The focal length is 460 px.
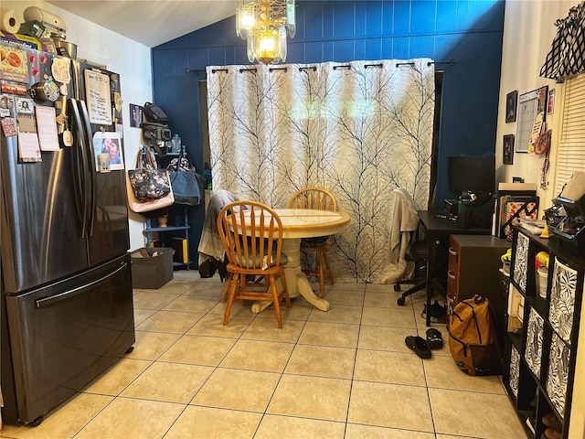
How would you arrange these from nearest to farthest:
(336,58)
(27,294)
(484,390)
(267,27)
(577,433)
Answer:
1. (577,433)
2. (27,294)
3. (484,390)
4. (267,27)
5. (336,58)

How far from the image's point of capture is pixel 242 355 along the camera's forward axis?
9.30 ft

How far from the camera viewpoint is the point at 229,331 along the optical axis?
3.20 metres

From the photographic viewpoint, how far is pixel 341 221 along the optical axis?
3379mm

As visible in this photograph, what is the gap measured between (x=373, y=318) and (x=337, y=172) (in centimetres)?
144

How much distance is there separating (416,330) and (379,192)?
143 centimetres

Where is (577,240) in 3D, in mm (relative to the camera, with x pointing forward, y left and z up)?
(1592, -994, -72)

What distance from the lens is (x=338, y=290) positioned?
412 cm

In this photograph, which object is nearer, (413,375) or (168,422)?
(168,422)

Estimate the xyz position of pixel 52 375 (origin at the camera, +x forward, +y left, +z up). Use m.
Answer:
(2.19, 1.15, -0.75)

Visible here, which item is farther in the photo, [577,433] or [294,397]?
[294,397]

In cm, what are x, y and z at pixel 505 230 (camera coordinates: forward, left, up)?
(285, -133, -7)

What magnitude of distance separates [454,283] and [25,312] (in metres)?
2.41

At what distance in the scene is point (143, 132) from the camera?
4418 millimetres

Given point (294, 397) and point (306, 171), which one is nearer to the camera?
point (294, 397)

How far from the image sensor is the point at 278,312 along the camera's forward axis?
3242 millimetres

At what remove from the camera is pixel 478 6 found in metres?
3.90

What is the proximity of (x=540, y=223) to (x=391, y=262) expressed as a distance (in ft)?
6.18

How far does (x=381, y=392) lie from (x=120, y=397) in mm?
1365

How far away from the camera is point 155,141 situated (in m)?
4.40

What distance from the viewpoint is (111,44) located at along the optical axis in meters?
3.94

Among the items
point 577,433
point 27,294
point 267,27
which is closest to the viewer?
point 577,433

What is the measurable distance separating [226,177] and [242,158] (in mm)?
256
